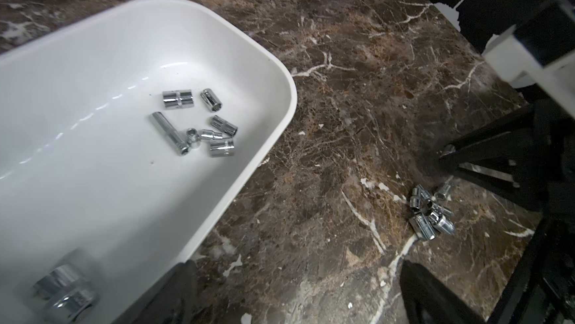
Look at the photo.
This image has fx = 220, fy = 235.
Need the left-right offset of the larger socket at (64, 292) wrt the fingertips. 0.142 m to the left
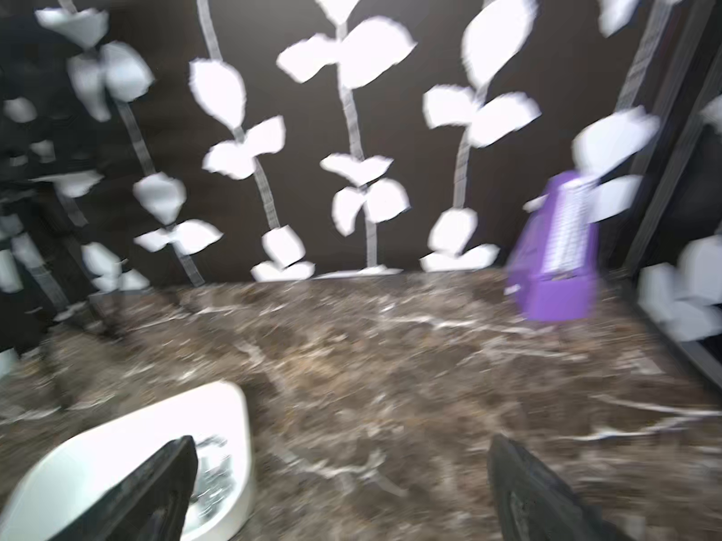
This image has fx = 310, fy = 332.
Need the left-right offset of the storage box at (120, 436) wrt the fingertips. 0.267 m to the left
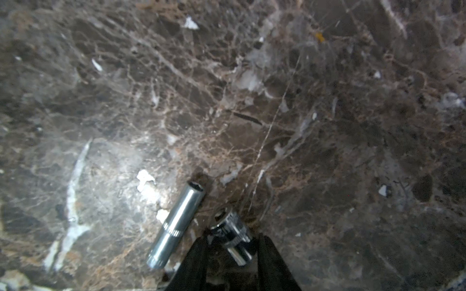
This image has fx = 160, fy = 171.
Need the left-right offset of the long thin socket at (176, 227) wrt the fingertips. 0.029 m to the left
